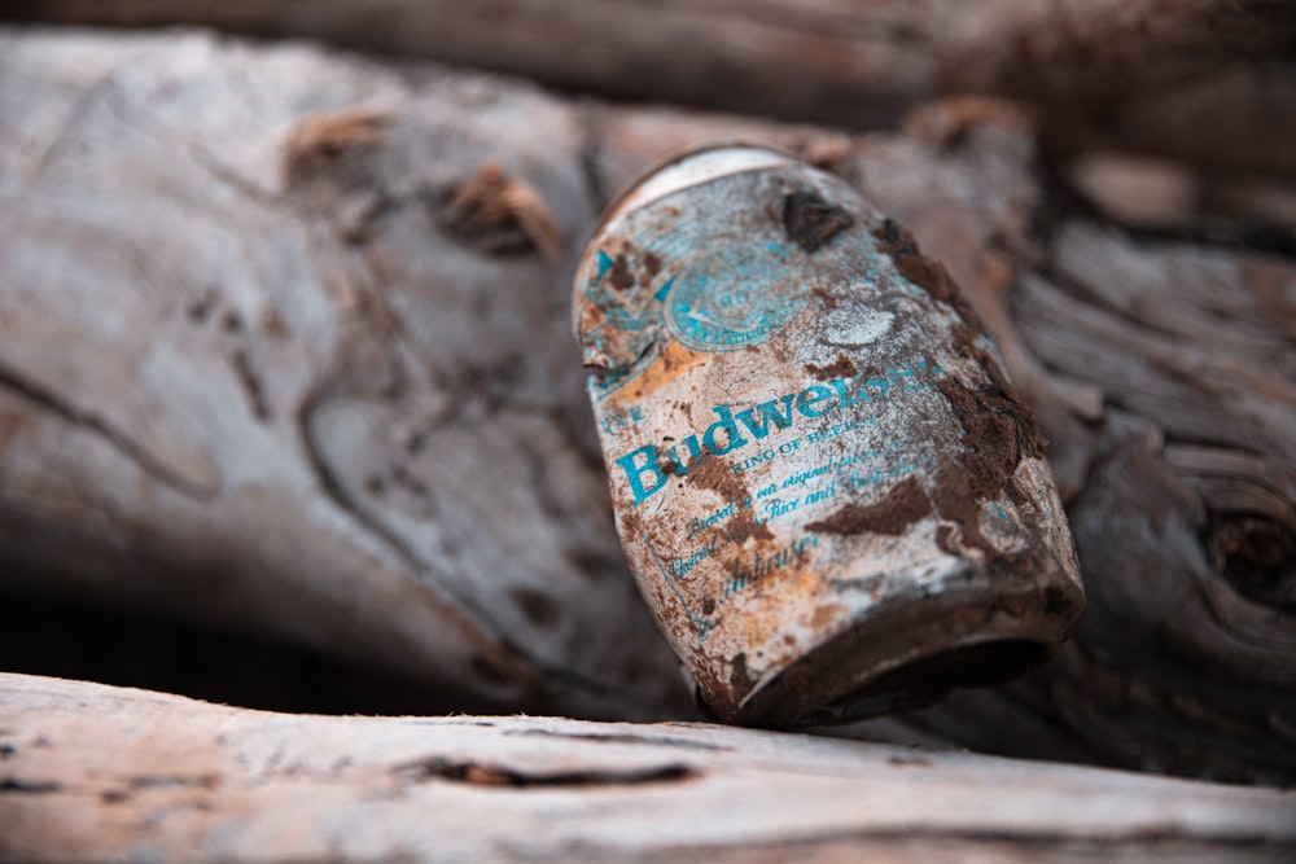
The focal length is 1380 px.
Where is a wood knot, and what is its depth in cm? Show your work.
Position in the image: (503, 214)
Opposite edges: (454, 192), (561, 241)
Size in the image = √((561 - 454)² + (241 - 192)²) = 118 px
Physical size ≈ 3.0 cm
Distance = focal length · physical size / size in the image = 1380 · 3.0 / 118 = 35.1 cm
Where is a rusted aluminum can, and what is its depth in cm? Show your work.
Position in the image: (811, 450)
Opposite edges: (660, 170), (944, 691)
Size in the image = √((944 - 660)² + (691 - 170)²) = 593 px
Physical size ≈ 10.9 cm
Distance = focal length · physical size / size in the image = 1380 · 10.9 / 593 = 25.4 cm
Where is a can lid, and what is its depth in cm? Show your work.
Position in the image: (699, 171)
Opposite edges: (608, 209), (795, 157)
Size in the image = √((795 - 608)² + (209 - 157)²) = 194 px
Physical size ≈ 4.1 cm
Distance = focal length · physical size / size in the image = 1380 · 4.1 / 194 = 29.2 cm
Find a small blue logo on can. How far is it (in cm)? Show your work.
Position in the image: (734, 298)
Opposite edges: (666, 325), (791, 275)
Size in the image = √((791 - 666)² + (325 - 275)²) = 135 px
Physical size ≈ 2.6 cm
Distance = focal length · physical size / size in the image = 1380 · 2.6 / 135 = 26.6 cm
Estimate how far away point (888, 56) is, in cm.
44.1
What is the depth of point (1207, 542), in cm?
30.7
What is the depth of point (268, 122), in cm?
37.2
